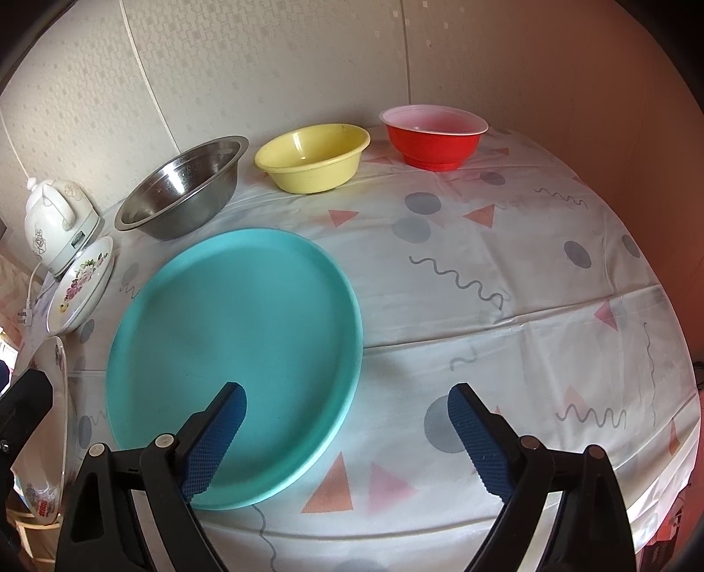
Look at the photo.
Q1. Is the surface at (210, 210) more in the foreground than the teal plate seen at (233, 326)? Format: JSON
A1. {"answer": false}

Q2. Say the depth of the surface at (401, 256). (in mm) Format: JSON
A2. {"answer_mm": 186}

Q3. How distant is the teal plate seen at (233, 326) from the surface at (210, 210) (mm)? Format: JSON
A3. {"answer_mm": 143}

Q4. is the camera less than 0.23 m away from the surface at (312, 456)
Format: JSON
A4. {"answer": true}

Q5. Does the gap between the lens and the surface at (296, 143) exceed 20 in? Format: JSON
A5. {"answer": false}

